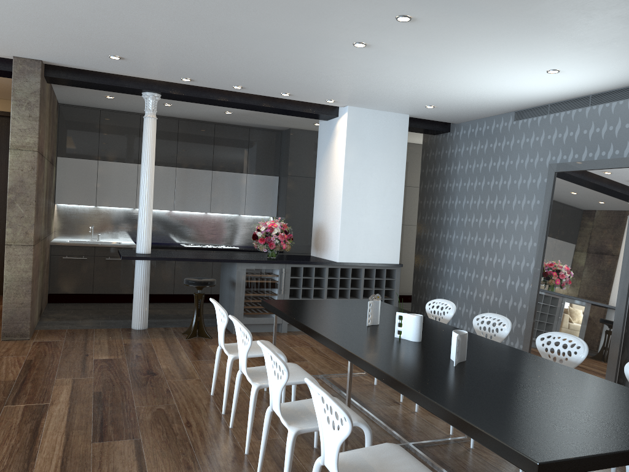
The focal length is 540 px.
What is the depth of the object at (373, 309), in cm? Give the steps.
Endpoints: (374, 293), (372, 325)
Actual size ~ 24.1 cm
Size in the image = sqrt((374 - 372)**2 + (325 - 293)**2) = 32 px
Depth = focal length * actual size / size in the image = 540 * 24.1 / 32 = 406.7 cm
